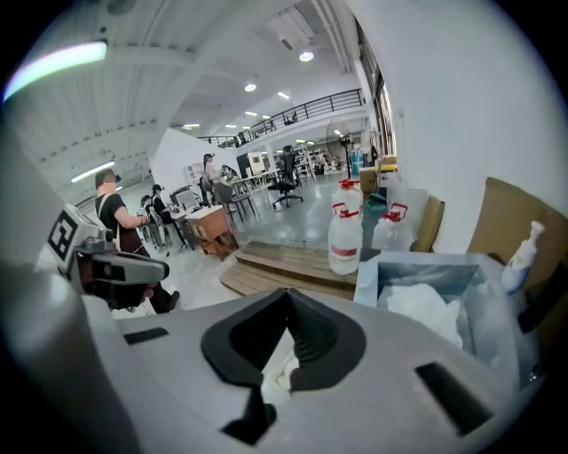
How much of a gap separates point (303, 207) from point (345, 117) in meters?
5.340

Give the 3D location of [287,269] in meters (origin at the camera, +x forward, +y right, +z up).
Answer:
(1.267, 0.030, -0.455)

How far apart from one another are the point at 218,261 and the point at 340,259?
1.857 m

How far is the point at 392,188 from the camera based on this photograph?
126.1cm

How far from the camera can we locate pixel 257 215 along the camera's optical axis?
281.2 cm

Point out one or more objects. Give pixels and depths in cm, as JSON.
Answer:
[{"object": "sink", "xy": [399, 266], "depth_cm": 29.6}]

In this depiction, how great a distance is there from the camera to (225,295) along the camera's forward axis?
4.380 feet

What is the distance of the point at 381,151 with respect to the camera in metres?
3.727

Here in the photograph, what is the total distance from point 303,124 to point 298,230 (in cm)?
650.2

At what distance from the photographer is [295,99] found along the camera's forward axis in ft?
17.109

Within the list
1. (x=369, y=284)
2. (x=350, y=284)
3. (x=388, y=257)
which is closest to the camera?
(x=369, y=284)

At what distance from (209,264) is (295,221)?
1.560 m

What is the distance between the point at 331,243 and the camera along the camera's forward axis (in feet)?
3.364

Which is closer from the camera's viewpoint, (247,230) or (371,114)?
(247,230)

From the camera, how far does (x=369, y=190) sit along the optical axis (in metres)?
2.210

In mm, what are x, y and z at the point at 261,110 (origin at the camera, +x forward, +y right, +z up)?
(5832, -1209, 6022)

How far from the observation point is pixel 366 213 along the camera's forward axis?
1771mm

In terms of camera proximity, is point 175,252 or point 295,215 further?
point 175,252
